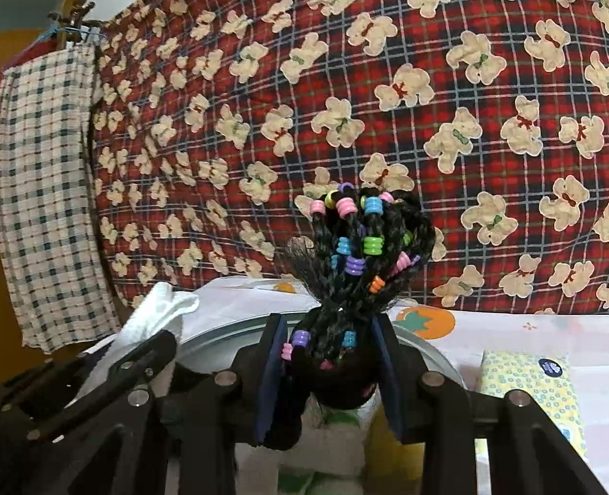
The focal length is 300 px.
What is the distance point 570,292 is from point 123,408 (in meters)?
0.497

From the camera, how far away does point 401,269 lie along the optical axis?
0.355 feet

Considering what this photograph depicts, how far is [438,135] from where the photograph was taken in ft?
1.046

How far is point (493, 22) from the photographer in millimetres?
228

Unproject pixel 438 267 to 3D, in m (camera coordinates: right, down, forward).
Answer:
(0.184, 0.028, 0.380)

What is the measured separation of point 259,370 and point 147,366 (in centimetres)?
6.0

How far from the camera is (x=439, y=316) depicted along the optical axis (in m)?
0.391

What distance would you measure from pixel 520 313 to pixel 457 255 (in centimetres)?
14.6

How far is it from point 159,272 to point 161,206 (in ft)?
0.594

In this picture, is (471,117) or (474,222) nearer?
(471,117)

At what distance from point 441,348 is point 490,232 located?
6.39 inches

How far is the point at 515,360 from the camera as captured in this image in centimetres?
19.7

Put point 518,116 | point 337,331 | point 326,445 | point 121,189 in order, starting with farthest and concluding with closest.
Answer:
point 121,189
point 518,116
point 326,445
point 337,331

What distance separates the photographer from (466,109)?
292 mm

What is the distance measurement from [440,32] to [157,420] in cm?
42.9

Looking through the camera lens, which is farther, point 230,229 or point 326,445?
point 230,229

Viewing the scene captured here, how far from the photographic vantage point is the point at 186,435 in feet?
0.183

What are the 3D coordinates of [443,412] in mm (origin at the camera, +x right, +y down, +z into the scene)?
(35, 43, 61)

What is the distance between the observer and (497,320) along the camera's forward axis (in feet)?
1.143

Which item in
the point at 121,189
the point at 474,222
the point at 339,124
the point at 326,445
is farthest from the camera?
the point at 121,189

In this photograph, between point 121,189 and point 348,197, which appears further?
point 121,189

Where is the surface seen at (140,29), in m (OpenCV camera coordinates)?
(-0.461, -0.584, 0.547)

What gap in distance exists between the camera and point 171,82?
51.1cm
